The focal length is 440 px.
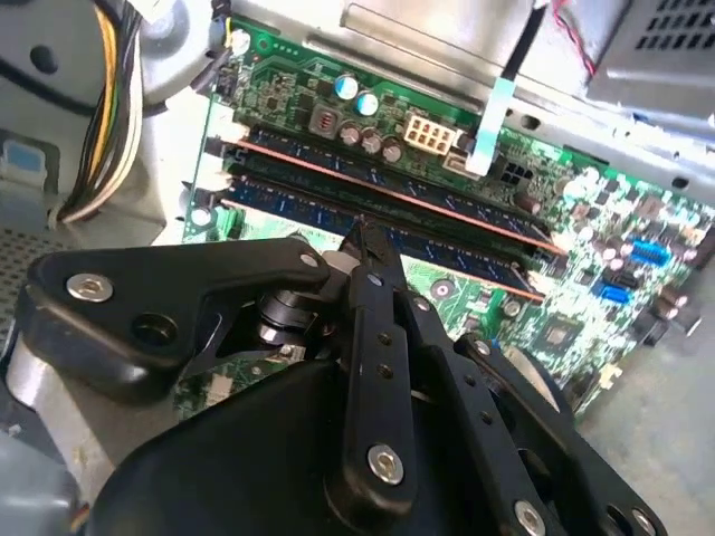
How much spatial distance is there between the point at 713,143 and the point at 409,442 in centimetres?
16.1

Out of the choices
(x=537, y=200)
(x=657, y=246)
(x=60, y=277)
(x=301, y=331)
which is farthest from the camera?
(x=657, y=246)

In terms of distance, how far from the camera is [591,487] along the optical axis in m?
0.080

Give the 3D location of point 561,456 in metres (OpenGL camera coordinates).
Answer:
(0.041, -0.038, -0.088)

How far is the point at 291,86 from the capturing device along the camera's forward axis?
0.565 ft

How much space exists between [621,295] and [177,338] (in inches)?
8.60

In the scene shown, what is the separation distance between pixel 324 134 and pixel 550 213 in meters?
0.110

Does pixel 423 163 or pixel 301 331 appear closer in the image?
pixel 301 331

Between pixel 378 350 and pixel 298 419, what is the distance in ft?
0.071

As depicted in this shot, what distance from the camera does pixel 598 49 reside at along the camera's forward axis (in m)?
0.189

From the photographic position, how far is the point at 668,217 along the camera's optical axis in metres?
0.205

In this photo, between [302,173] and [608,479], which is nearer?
[608,479]

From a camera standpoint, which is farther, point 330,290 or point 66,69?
point 66,69

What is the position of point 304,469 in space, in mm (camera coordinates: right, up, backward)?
(-8, -29, -64)

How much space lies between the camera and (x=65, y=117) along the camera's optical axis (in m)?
0.179

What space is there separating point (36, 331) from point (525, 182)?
0.175 m

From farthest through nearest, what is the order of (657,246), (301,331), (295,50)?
(657,246), (295,50), (301,331)

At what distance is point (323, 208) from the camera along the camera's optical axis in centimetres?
17.9

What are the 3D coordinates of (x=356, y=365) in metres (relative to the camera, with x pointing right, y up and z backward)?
(0.000, -0.018, -0.080)

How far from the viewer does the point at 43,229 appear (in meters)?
0.168

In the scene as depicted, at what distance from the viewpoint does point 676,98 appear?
0.473 feet

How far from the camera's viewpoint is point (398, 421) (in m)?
0.071

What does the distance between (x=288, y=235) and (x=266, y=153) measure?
41mm
